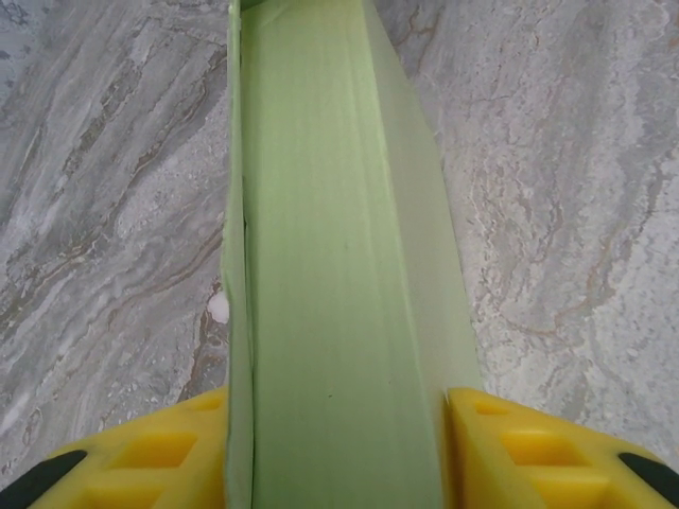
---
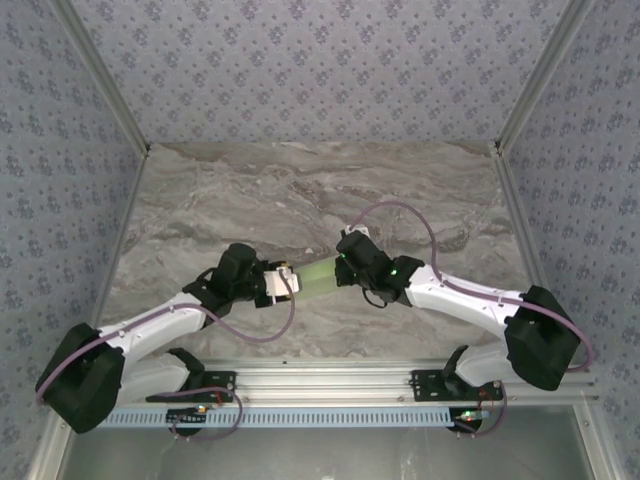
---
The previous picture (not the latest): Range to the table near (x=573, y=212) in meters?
about 0.168m

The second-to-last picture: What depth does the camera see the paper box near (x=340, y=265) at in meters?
about 0.080m

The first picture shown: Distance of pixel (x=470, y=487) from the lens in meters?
about 0.073m

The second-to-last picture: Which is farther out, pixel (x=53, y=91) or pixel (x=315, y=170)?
pixel (x=53, y=91)

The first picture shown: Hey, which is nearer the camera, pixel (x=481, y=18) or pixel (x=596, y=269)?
pixel (x=596, y=269)

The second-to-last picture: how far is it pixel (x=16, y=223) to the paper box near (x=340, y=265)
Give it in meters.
about 0.410m

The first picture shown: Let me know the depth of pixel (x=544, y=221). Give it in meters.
about 0.171m

